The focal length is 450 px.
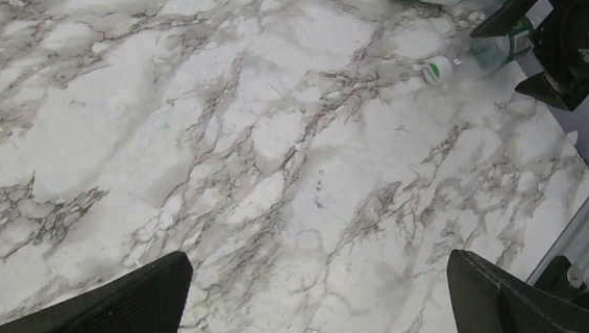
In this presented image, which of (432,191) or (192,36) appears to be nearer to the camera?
(192,36)

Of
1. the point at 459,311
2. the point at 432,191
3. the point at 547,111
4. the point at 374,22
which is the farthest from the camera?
the point at 547,111

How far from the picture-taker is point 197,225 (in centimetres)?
43.1

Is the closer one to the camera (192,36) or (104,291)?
(104,291)

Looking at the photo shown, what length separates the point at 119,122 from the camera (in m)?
0.435

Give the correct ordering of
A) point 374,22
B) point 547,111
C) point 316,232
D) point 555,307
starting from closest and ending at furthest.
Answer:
point 555,307 < point 316,232 < point 374,22 < point 547,111

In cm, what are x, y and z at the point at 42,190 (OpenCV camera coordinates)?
(-20.9, 2.1, 39.7)

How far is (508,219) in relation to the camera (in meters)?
0.563

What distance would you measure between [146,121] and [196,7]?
13.7 cm

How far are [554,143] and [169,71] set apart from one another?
1.745 ft

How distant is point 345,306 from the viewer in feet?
1.498

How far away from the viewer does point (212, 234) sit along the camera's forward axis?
43.3 centimetres

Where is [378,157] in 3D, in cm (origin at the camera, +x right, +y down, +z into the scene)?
(9.9, -1.0, 52.1)

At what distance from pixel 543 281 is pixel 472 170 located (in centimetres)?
17.5

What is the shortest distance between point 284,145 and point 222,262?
0.138 m

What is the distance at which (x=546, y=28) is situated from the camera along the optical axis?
428mm

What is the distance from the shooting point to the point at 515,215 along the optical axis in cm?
56.9

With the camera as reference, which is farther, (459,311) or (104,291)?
(459,311)

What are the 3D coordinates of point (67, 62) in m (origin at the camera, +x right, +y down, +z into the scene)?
(-0.202, -0.092, 0.435)

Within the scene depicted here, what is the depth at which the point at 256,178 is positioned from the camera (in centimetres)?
46.4

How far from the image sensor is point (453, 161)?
55.7 cm

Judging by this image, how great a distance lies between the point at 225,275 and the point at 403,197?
0.730 feet

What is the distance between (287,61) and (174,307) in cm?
40.9
